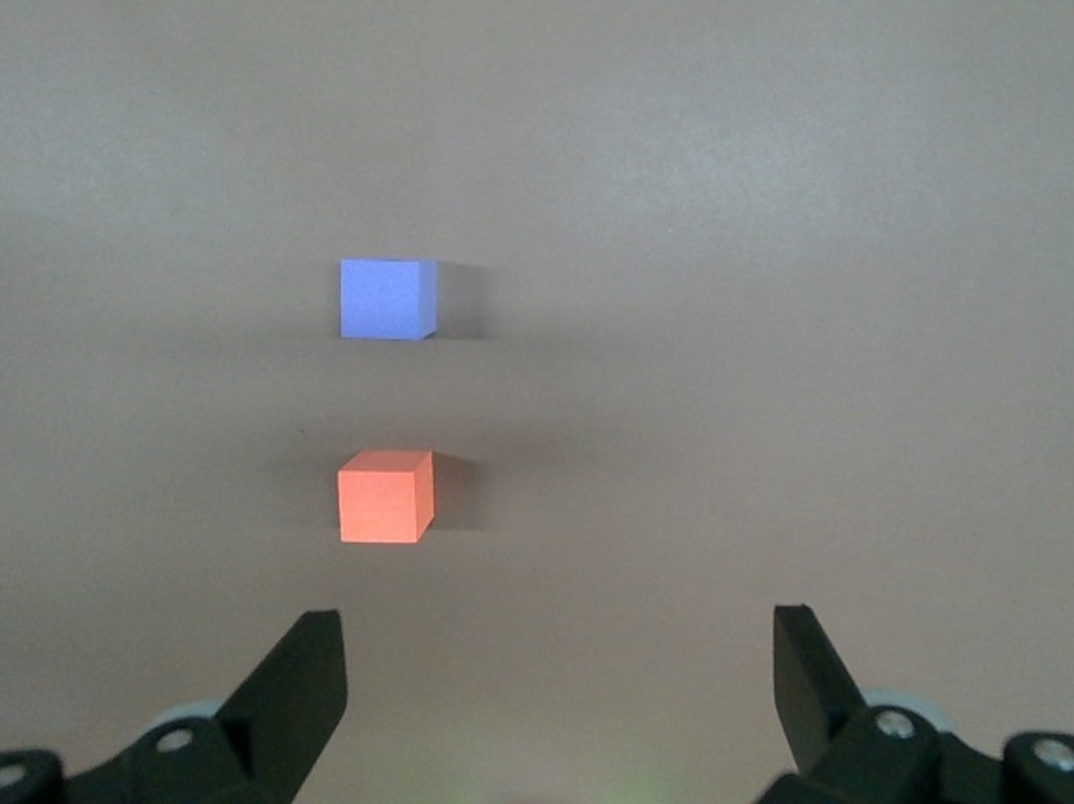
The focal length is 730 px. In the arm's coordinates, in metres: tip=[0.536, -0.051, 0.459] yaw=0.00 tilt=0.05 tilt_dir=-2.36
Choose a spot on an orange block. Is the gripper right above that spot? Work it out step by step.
Orange block: at (387, 484)
Spot straight below the gripper: (607, 344)
Offset right in the picture: about -0.175 m
Offset up in the picture: about -0.103 m
Picture right, in the arm's axes = (cos(yaw), sin(yaw)) = (cos(0.00), sin(0.00)) = (1.000, 0.000)
Picture up, in the arm's axes = (-sin(yaw), cos(yaw)) = (0.000, 1.000)
Move = offset right * picture right + offset up * picture up = -0.175 * (1.000, 0.000) + (-0.103) * (0.000, 1.000) = (-0.175, -0.103) m
Target = tip + move = (0.536, -0.051) + (-0.175, -0.103) = (0.361, -0.154) m
Distance to move = sqrt((-0.175)^2 + (-0.103)^2) = 0.203 m
Lined up (within 0.02 m)? 0.203 >= 0.02, so no
